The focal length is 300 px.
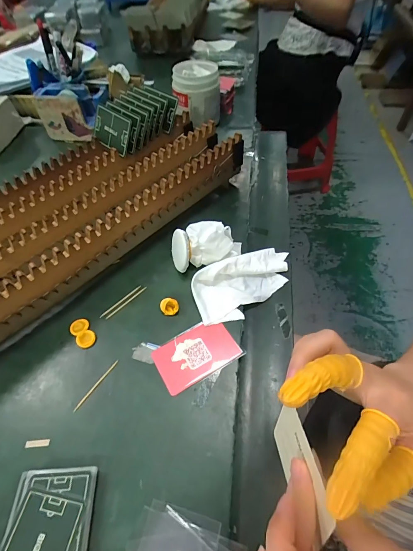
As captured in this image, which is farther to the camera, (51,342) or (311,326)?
(311,326)

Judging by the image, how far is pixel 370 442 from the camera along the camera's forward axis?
6.65 inches

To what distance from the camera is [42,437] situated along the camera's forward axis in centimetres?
28.4

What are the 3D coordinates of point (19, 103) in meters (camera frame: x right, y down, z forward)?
(-0.401, -0.368, 0.641)

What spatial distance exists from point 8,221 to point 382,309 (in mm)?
1255

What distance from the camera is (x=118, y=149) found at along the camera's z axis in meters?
0.435

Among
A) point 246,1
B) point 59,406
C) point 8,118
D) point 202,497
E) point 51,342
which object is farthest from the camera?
point 246,1

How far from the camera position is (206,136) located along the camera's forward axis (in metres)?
0.463

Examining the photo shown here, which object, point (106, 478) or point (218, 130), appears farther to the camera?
point (218, 130)

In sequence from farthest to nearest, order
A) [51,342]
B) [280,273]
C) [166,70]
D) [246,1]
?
[246,1]
[166,70]
[280,273]
[51,342]

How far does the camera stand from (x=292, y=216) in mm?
1471

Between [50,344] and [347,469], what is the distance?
1.018 ft

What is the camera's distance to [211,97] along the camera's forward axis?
1.937ft

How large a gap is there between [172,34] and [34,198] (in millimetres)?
708

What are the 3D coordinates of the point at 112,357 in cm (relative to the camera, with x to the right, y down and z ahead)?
(-10.3, 9.0, 32.8)

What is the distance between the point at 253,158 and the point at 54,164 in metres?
0.327

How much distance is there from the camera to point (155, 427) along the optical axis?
28.4 cm

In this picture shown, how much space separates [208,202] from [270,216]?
99 mm

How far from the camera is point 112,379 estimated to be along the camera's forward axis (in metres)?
0.314

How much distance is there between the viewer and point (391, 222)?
57.46 inches

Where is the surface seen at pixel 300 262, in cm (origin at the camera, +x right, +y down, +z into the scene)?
(41.7, -5.6, 132.0)

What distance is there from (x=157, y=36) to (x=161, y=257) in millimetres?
756

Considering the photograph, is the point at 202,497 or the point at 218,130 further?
the point at 218,130
